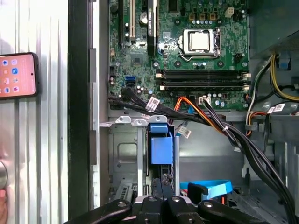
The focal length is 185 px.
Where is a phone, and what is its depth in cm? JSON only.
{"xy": [17, 76], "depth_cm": 32.6}
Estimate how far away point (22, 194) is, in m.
0.34
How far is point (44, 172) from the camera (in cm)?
33.7
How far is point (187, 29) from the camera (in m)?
0.32
